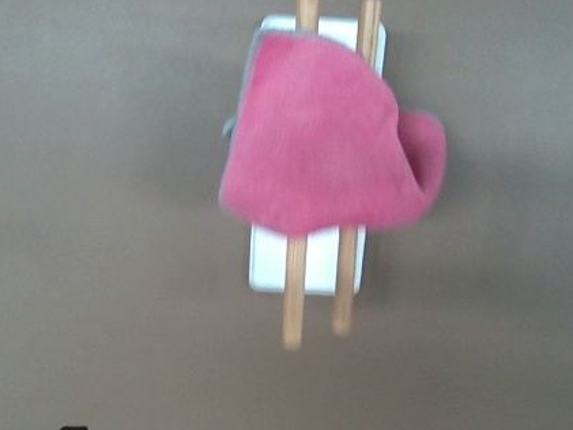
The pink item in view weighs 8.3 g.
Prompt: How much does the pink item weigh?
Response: The pink item weighs 8.3 g.

Prompt: Compute the depth difference, pixel (486, 312) minus pixel (308, 70).
Response: Pixel (486, 312) is farther by 17.5cm.

Prompt: Determine whether the cloth at (324, 139) is positioned farther from the camera than pixel (166, 79).
Response: No

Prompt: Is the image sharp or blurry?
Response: Somewhat blurry

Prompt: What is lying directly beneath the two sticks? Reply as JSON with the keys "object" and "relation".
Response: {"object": "white rectangular object", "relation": "under the sticks"}

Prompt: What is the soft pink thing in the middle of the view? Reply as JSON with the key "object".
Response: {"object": "cloth"}

